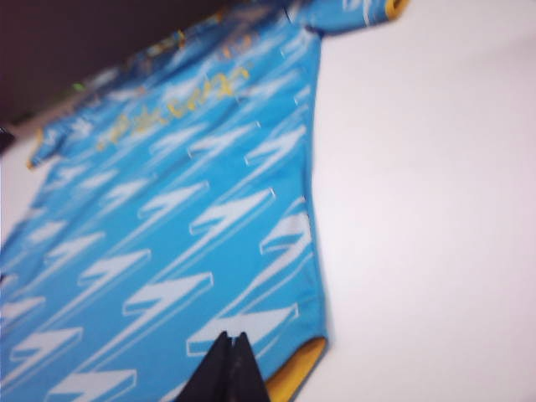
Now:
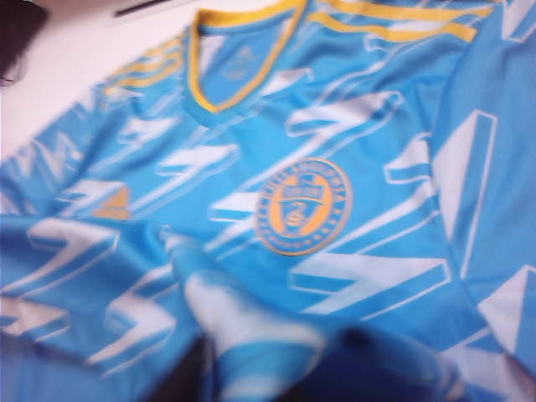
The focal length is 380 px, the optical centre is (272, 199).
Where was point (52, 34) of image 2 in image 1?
[17, 144]
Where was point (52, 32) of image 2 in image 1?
[17, 143]
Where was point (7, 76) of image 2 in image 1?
out of view
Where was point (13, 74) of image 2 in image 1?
out of view
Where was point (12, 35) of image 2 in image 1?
out of view
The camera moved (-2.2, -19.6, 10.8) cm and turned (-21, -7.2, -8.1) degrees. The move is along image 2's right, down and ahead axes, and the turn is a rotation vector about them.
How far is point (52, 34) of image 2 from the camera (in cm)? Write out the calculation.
Same point in image 1: (17, 144)
Lens distortion: small
Without the rotation = (17, 144) rotated by (21, 7.2, 8.1) degrees = (71, -39)
Disparity in y = -39 - 34 = -73 px
Pixels from centre = -39 - 199 = -238 px
Depth = (focal length * move down - pixels from centre * move ahead) / disparity = (380 * (-19.6) - (-238) * 10.8) / (-73) = (-7448 - (-2570.4)) / (-73) = -4877.6 / (-73) = 66.8 cm
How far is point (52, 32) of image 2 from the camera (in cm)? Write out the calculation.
Same point in image 1: (17, 143)
Lens distortion: small
Without the rotation = (17, 143) rotated by (21, 7.2, 8.1) degrees = (71, -41)
Disparity in y = -41 - 32 = -73 px
Pixels from centre = -41 - 199 = -240 px
Depth = (focal length * move down - pixels from centre * move ahead) / disparity = (380 * (-19.6) - (-240) * 10.8) / (-73) = (-7448 - (-2592)) / (-73) = -4856 / (-73) = 66.5 cm
